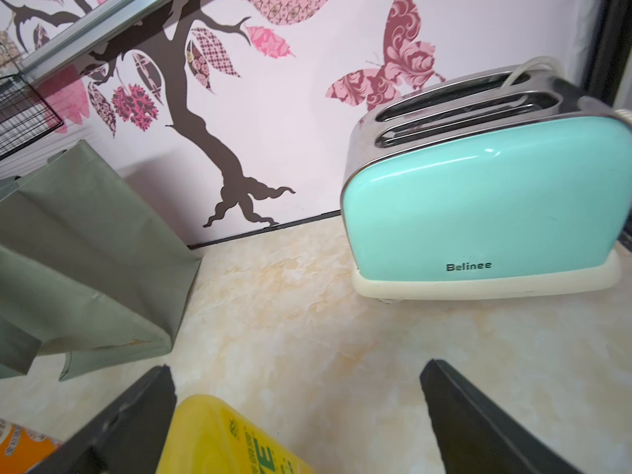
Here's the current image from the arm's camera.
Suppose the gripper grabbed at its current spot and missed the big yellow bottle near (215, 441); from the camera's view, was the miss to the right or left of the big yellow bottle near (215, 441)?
right
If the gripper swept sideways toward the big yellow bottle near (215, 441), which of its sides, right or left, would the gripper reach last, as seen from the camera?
left
